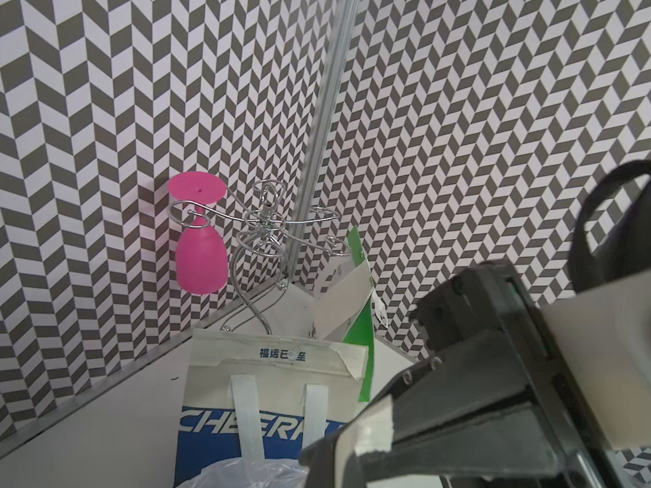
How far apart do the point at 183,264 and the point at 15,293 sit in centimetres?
19.2

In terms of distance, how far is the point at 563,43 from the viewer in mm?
544

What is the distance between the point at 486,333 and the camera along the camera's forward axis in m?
0.118

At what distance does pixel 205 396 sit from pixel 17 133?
31.2 cm

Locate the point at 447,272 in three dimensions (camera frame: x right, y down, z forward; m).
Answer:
(0.280, 0.063, 0.740)

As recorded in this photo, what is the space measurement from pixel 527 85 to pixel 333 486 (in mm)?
691

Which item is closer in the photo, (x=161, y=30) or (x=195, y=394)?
(x=195, y=394)

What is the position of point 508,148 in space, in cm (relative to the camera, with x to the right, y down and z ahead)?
(34.2, -16.7, 62.0)

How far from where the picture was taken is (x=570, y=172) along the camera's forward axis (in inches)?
23.10

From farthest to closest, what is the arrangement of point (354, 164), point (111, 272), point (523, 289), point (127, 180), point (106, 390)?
1. point (354, 164)
2. point (106, 390)
3. point (111, 272)
4. point (127, 180)
5. point (523, 289)

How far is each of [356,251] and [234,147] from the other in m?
0.279

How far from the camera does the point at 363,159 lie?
29.70 inches

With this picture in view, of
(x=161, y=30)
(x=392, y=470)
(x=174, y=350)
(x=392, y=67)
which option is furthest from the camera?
(x=392, y=67)

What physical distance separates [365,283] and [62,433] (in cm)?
49.5

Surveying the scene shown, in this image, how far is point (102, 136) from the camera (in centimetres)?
38.9

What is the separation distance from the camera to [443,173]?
685 mm

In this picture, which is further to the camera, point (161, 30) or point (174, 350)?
point (174, 350)

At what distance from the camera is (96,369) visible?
514mm

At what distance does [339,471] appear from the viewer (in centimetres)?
7.1

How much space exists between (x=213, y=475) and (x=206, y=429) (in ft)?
0.445

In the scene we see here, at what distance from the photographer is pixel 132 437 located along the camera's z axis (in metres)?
0.465

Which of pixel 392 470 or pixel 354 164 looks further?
pixel 354 164

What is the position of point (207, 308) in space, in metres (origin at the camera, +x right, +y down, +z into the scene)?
(-0.262, 0.137, 0.703)
